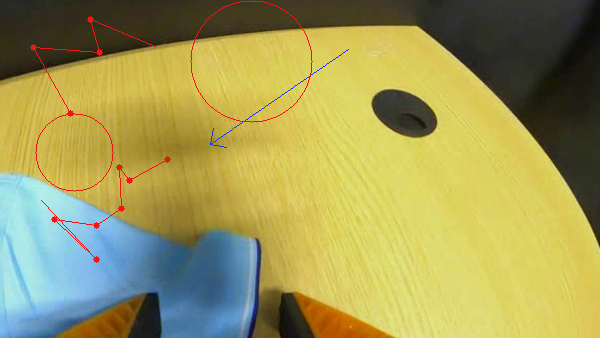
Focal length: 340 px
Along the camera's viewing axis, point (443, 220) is 0.190 meters out.
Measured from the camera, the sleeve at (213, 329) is 0.128 meters away.
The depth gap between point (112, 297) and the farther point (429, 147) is 0.098 meters.
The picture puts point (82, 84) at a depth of 0.210 meters.
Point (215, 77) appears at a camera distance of 0.235 meters.
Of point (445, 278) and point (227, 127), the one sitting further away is point (227, 127).
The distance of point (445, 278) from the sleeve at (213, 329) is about 0.127 meters.
